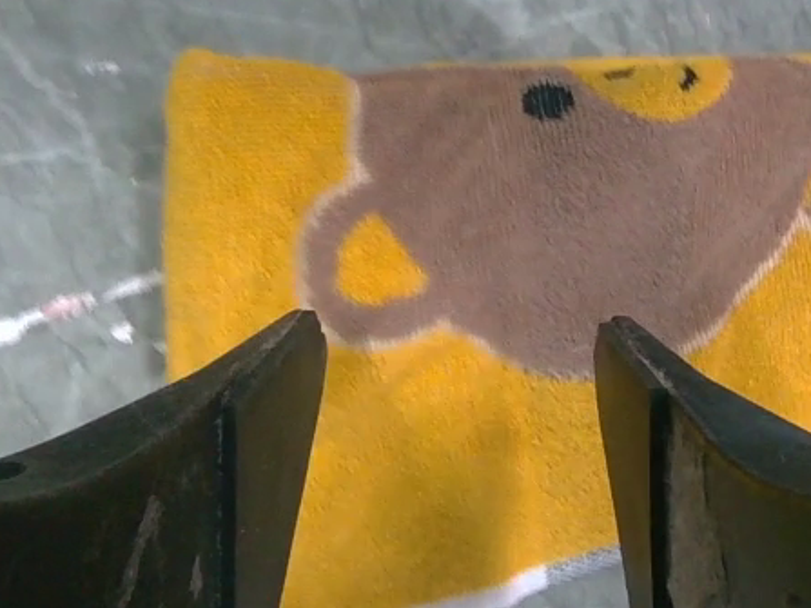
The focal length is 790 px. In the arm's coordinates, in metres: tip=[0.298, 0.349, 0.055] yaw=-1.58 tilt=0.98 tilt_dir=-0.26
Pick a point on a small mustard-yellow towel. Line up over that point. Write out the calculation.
Small mustard-yellow towel: pixel (748, 200)
Going straight down, the gripper lands at: (423, 326)
Gap right in the picture ≈ 0.088 m
Gap up in the picture ≈ 0.031 m
Picture right, in the arm's axes = (cos(yaw), sin(yaw)) = (cos(-1.58), sin(-1.58)) = (-0.009, -1.000)
Picture up, in the arm's axes = (-sin(yaw), cos(yaw)) = (1.000, -0.009)
Move = gap right × picture right + gap up × picture up = 0.088 × (-0.009, -1.000) + 0.031 × (1.000, -0.009) = (0.030, -0.088) m
Target = tip + move = (0.298, 0.349) + (0.030, -0.088) = (0.328, 0.261) m
Length of the move = √(0.030² + (-0.088)²) = 0.093 m
Lined up before the move (within 0.02 m)? 0.093 ≥ 0.02, so no
